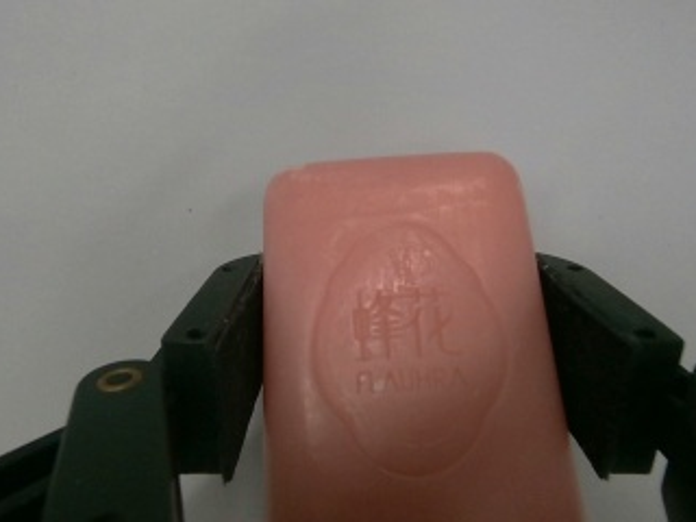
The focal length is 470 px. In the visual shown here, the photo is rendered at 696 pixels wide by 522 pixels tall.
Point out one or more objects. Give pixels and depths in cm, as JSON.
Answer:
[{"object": "pink soap", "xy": [407, 336], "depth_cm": 7.7}]

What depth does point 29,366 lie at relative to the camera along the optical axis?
111 millimetres

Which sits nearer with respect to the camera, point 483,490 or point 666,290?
point 483,490

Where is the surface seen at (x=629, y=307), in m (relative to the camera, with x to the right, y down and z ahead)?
(0.044, 0.007, 0.074)

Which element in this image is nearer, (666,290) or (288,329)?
(288,329)

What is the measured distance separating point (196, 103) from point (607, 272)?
0.117 meters

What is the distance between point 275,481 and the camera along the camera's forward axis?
0.074 meters

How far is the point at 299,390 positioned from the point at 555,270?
5.1 cm

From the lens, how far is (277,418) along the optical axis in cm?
7.6

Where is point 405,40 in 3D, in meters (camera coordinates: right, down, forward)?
(0.017, -0.064, 0.136)

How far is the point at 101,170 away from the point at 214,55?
0.047m

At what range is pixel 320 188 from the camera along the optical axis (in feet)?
0.276

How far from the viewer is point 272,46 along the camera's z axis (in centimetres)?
13.8

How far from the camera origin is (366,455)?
73mm

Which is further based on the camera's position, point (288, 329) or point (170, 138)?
point (170, 138)

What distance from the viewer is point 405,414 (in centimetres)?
7.4

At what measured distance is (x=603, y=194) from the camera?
0.119 m

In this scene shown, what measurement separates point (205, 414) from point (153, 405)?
1.0cm
